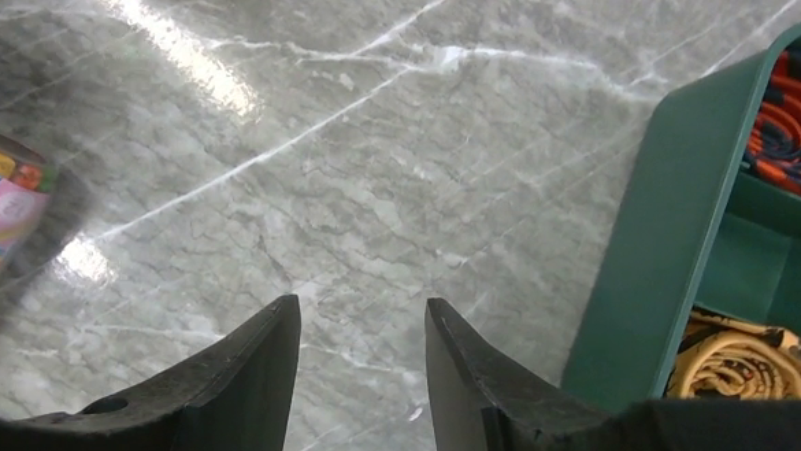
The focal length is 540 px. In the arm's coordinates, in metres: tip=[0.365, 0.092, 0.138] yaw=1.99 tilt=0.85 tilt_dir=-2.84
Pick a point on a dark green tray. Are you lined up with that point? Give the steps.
Dark green tray: at (707, 236)
Where the gripper would land, going straight down: (338, 272)
Gap right in the picture ≈ 0.140 m
Gap up in the picture ≈ 0.019 m
Picture right, in the arm's axes = (cos(yaw), sin(yaw)) = (cos(1.99), sin(1.99)) = (-0.407, 0.913)
Picture up, in the arm's axes = (-sin(yaw), cos(yaw)) = (-0.913, -0.407)
Move = gap right · picture right + gap up · picture up = 0.140 · (-0.407, 0.913) + 0.019 · (-0.913, -0.407) = (-0.074, 0.120) m
Goal = tip + move = (0.365, 0.092) + (-0.074, 0.120) = (0.291, 0.212) m
Distance to move = √((-0.074)² + 0.120²) = 0.141 m
Lined up (within 0.02 m)? 0.141 ≥ 0.02, so no
